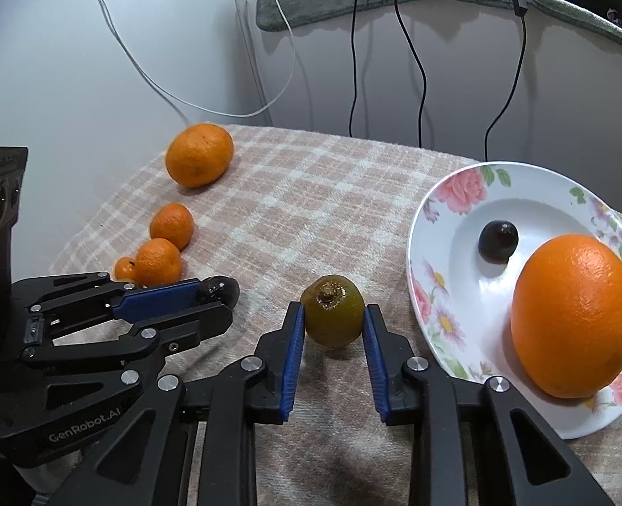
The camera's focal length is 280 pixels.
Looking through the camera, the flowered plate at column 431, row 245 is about 13.3 cm away.
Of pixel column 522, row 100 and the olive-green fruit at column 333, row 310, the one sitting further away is pixel column 522, row 100.
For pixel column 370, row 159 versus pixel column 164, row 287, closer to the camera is pixel column 164, row 287.
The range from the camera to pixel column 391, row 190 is 20.6 cm.
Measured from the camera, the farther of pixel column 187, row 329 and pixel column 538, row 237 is pixel column 538, row 237.
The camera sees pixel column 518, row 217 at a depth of 14.8 cm.
